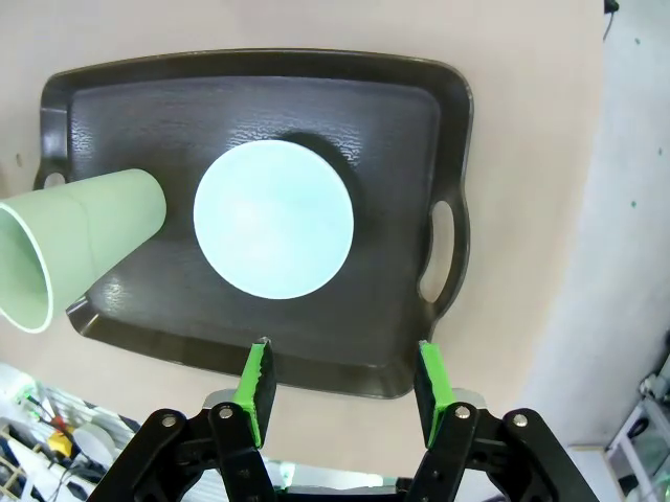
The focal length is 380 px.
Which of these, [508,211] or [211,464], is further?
[508,211]

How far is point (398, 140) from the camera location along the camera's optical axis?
0.907 ft

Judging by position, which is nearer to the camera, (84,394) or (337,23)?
(337,23)

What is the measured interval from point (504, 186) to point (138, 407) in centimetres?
50.0

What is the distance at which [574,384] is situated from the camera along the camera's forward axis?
1.395 metres

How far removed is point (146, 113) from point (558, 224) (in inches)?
14.56

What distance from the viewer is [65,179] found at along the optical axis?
1.038ft

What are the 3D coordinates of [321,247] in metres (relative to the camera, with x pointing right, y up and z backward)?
(-0.012, 0.008, -0.258)

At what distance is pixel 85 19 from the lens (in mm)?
256

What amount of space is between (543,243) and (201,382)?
38.0 cm

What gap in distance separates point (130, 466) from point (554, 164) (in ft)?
1.073

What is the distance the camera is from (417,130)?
27.2 cm

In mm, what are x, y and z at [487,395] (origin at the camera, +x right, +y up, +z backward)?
(155, -144, -362)

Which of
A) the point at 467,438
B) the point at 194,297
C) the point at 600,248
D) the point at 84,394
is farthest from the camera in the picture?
the point at 600,248

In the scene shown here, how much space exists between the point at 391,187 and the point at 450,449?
229 mm

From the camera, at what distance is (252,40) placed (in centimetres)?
26.0

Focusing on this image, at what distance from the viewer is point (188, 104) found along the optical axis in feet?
0.919

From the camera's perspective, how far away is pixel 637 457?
1.288 metres

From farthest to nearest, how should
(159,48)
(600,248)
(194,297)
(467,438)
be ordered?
(600,248)
(194,297)
(159,48)
(467,438)

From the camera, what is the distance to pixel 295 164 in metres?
0.239

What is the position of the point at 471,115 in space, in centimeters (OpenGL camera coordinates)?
(9.2, 10.1, -24.3)

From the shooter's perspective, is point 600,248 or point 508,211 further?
point 600,248
